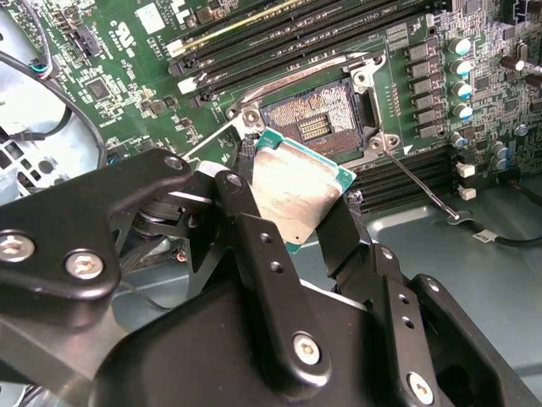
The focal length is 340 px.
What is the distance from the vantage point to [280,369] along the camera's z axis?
0.060m

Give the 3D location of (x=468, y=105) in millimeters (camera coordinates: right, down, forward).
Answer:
(127, -61, 212)

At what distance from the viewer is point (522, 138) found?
225 mm

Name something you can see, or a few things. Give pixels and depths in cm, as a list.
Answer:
- cpu [296, 181]: 14.7 cm

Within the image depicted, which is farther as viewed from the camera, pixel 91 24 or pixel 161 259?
pixel 161 259

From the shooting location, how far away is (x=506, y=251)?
0.209 meters

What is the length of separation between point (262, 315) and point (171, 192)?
0.052 meters

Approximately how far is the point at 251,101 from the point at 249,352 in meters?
0.172

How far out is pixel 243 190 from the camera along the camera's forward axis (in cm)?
11.2

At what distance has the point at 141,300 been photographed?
29.4 centimetres

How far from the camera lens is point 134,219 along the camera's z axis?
103 millimetres

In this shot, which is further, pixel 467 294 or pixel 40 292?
pixel 467 294

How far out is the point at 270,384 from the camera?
0.203ft

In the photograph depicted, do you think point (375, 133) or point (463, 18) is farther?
point (375, 133)

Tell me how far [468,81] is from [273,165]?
146mm

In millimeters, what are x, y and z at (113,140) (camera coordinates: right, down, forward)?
(-109, -42, 231)

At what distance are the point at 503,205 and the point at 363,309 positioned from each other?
199 millimetres

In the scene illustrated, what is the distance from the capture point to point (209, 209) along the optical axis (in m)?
0.113
